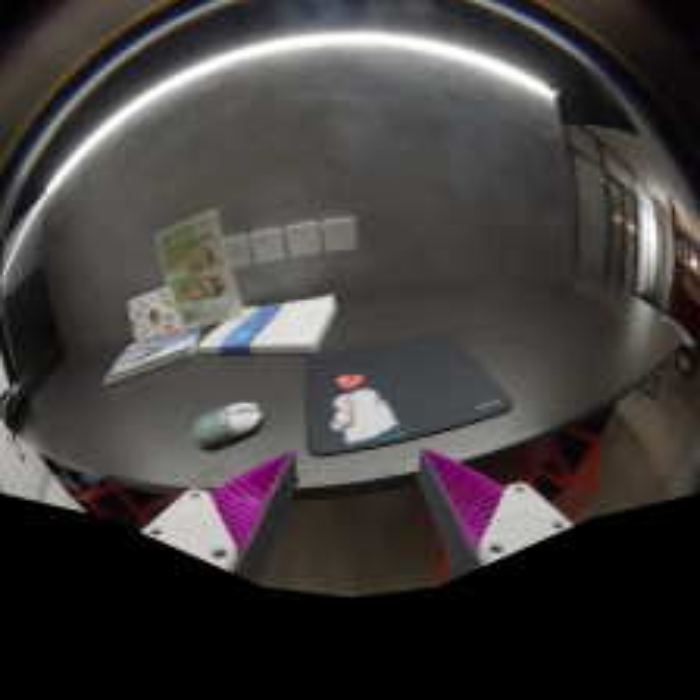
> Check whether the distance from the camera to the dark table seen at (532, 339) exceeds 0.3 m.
yes
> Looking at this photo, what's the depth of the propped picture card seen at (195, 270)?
63.9 cm, roughly.
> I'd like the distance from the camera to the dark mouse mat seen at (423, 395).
That's 39.2 cm.
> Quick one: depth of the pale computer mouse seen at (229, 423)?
Depth: 33.4 cm.
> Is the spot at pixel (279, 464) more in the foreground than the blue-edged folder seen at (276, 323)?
yes
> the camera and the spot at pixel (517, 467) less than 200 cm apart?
yes
